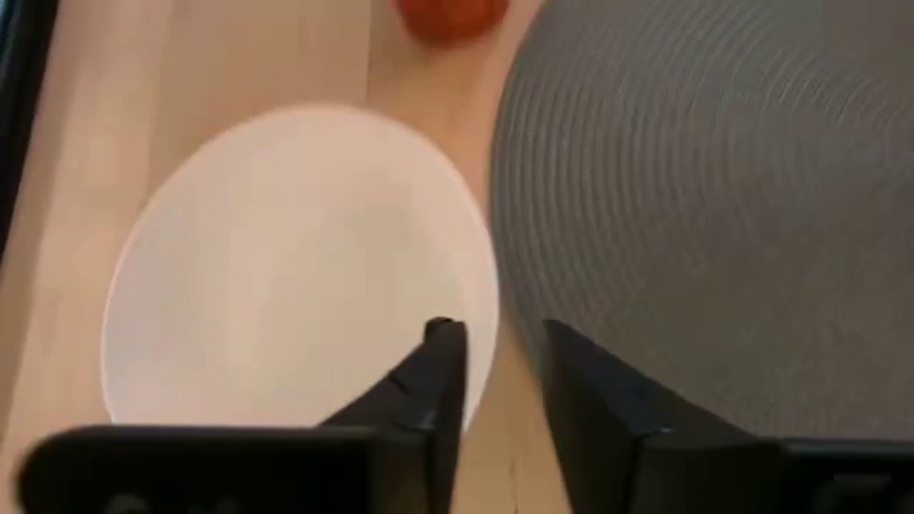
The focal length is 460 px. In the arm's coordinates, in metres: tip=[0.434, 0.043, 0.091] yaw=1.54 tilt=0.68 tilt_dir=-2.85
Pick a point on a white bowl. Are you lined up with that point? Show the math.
White bowl: pixel (309, 243)
Spot straight below the gripper: (540, 368)
Gap right in the image ~ -0.110 m
Gap up in the image ~ 0.061 m
Image right, in the arm's axes = (cos(yaw), sin(yaw)) = (cos(1.54), sin(1.54)) = (0.031, 1.000)
Image up, in the arm's axes = (-sin(yaw), cos(yaw)) = (-1.000, 0.031)
Move = gap right * image right + gap up * image up = -0.110 * (0.031, 1.000) + 0.061 * (-1.000, 0.031) = (-0.064, -0.108) m
Goal = tip + move = (0.434, 0.043) + (-0.064, -0.108) = (0.370, -0.065) m
Distance to move = sqrt((-0.064)**2 + (-0.108)**2) = 0.126 m
Lined up (within 0.02 m)? 0.126 >= 0.02, so no
